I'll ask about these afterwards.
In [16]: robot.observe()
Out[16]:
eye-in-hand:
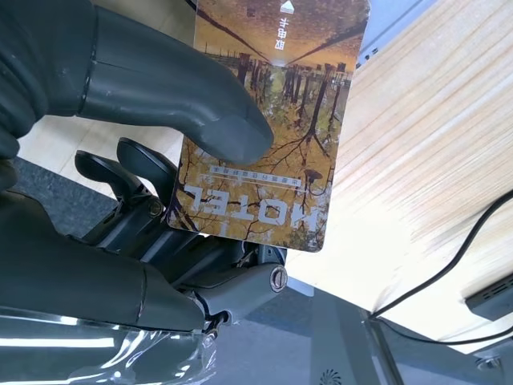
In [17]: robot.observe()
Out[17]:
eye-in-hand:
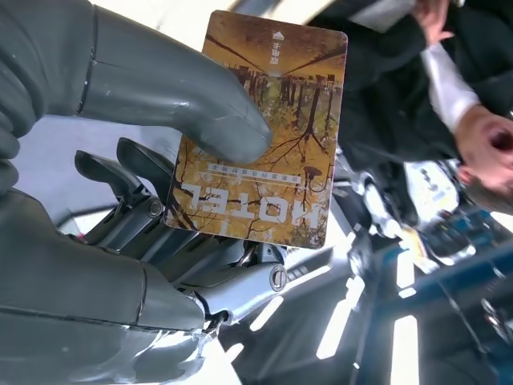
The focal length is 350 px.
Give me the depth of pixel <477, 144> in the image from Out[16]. 18.8 cm
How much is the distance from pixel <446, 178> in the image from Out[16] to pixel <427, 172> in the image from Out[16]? 1.5 cm
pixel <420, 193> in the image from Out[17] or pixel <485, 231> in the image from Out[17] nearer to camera pixel <420, 193> in the image from Out[17]
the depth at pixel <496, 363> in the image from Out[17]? 174.1 cm
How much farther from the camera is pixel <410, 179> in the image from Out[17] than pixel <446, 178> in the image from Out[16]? 163.6 cm
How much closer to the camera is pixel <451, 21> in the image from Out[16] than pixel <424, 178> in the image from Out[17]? 172.2 cm
